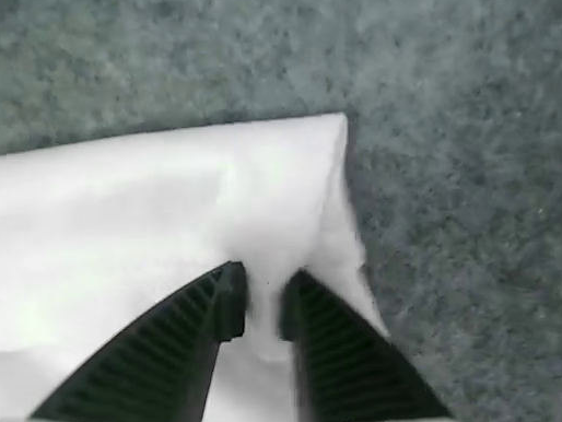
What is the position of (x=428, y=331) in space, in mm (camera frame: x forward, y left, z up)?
(138, -41, -33)

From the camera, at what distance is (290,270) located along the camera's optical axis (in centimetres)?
12.5

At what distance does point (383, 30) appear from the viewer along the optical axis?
116 mm

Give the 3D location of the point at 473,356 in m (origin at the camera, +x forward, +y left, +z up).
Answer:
(0.141, -0.054, -0.041)

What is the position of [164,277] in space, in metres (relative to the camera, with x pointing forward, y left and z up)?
(0.124, 0.029, -0.017)

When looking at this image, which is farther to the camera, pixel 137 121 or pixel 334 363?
pixel 137 121

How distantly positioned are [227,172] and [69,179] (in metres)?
0.04

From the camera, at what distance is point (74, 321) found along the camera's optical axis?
0.12m

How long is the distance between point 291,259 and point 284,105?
0.125ft

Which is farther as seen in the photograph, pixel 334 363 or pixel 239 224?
pixel 239 224

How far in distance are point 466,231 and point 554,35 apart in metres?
0.05

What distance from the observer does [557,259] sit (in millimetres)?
134

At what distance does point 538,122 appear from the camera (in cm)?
12.3

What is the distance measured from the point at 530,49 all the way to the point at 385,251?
0.06m

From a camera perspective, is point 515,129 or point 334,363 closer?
point 334,363

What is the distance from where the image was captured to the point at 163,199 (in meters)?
0.12

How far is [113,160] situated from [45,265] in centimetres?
3.1

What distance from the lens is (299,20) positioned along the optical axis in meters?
0.11

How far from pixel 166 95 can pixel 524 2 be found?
87 millimetres

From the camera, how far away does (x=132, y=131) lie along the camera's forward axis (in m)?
0.12

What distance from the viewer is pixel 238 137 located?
11.7 cm
